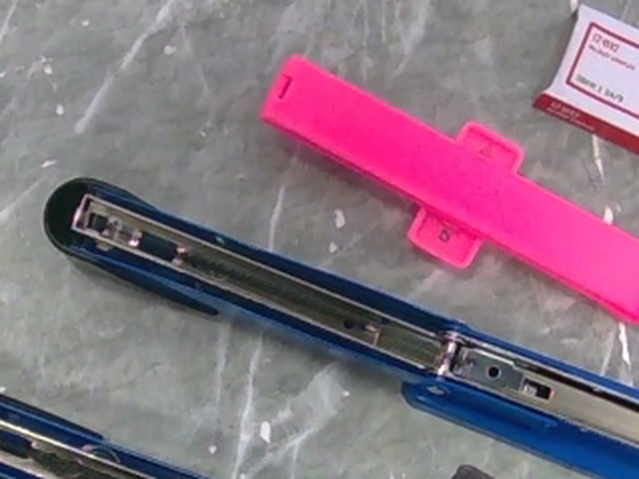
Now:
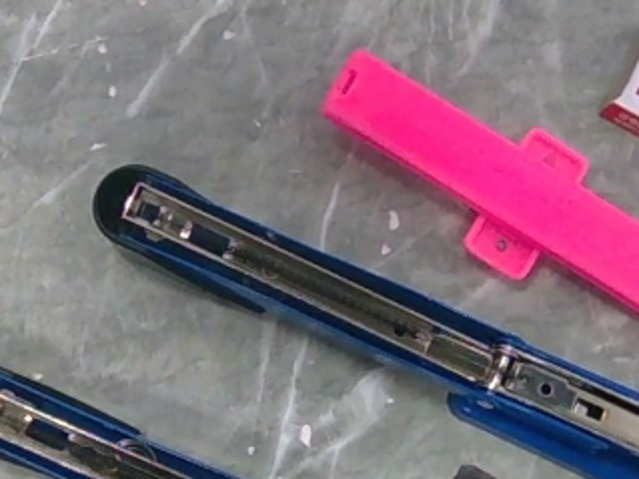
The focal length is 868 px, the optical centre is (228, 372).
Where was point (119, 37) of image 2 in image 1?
[64, 57]
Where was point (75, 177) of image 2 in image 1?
[28, 194]
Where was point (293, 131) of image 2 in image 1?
[237, 138]
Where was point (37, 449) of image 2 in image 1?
[3, 459]
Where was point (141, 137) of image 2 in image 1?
[89, 152]
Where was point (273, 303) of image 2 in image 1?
[226, 305]
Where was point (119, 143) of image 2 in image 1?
[68, 159]
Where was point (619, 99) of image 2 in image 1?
[550, 89]
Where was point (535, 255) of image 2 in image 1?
[478, 244]
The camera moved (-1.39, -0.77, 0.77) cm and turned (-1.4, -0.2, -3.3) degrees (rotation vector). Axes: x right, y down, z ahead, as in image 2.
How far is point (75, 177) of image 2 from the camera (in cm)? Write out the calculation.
Same point in image 1: (28, 194)
Lens distortion: small
Corrected for the turn = (28, 194) rotated by (1.4, 0.2, 3.3) degrees = (41, 161)
Parallax in x = 41 - 75 = -34 px
Pixels from centre = 41 - 228 = -187 px
Depth = (focal length * move right - pixels from centre * move ahead) / parallax = (868 * (-1.39) - (-187) * 0.77) / (-34) = (-1206.52 - (-143.99)) / (-34) = -1062.53 / (-34) = 31.3 cm
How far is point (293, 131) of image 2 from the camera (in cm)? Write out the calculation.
Same point in image 1: (237, 138)
Lens distortion: small
Corrected for the turn = (237, 138) rotated by (1.4, 0.2, 3.3) degrees = (254, 116)
Parallax in x = 254 - 293 = -39 px
Pixels from centre = 254 - 228 = 26 px
Depth = (focal length * move right - pixels from centre * move ahead) / parallax = (868 * (-1.39) - 26 * 0.77) / (-39) = (-1206.52 - 20.02) / (-39) = -1226.54 / (-39) = 31.4 cm
